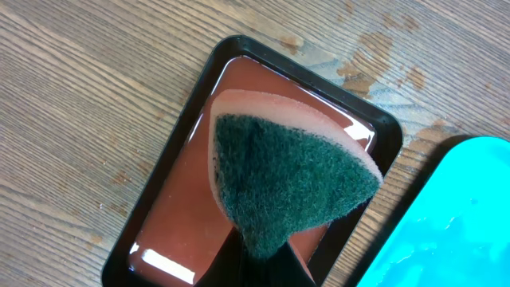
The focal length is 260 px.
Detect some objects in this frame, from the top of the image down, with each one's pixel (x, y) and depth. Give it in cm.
bright blue tray: [456, 232]; 27.2 cm
black plastic tray: [116, 272]; 25.0 cm

